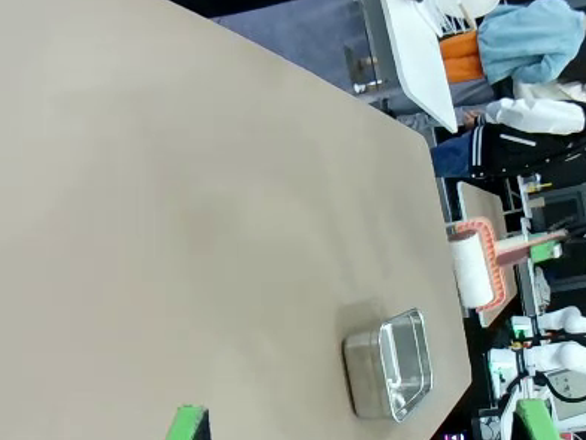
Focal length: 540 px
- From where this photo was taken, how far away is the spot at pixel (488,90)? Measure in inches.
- 138.4 inches
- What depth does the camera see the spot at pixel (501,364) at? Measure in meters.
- 2.034 meters
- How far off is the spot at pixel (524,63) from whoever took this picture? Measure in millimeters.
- 3047 millimeters
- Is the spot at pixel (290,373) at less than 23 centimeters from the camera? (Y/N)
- N
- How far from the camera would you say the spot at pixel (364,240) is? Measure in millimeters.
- 776 millimeters
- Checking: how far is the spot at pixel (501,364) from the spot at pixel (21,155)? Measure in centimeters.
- 209.3 centimeters
